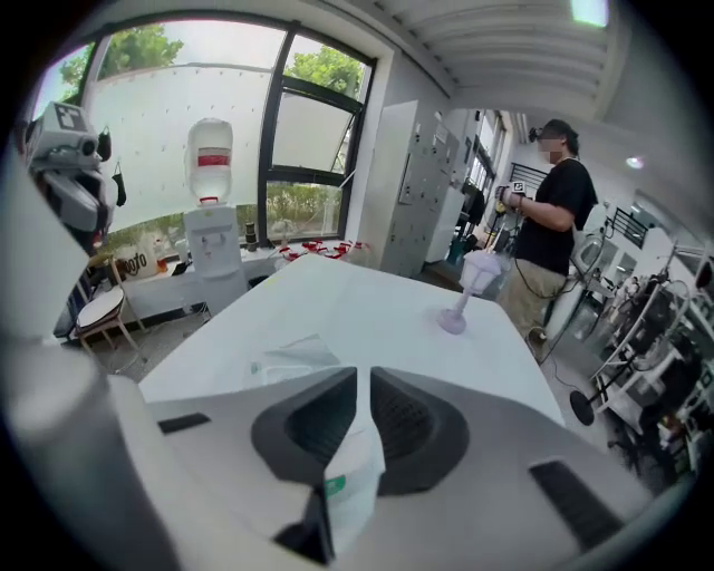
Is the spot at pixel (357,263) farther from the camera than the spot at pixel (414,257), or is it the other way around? The spot at pixel (414,257).
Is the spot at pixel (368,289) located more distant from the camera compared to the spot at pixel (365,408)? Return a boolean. True
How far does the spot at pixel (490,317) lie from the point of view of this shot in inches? 16.5 inches.
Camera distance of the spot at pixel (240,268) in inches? 37.7 inches.
